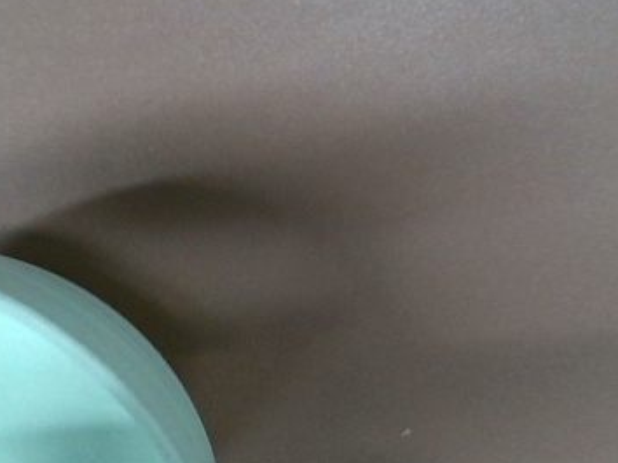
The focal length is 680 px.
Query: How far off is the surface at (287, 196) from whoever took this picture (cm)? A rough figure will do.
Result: about 16 centimetres
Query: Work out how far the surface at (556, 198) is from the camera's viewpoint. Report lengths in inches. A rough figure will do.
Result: about 6 inches
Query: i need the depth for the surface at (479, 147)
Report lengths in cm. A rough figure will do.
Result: about 16 centimetres
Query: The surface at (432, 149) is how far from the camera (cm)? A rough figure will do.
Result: about 16 centimetres
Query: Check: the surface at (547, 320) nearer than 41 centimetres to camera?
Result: yes
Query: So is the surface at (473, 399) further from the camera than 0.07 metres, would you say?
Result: yes
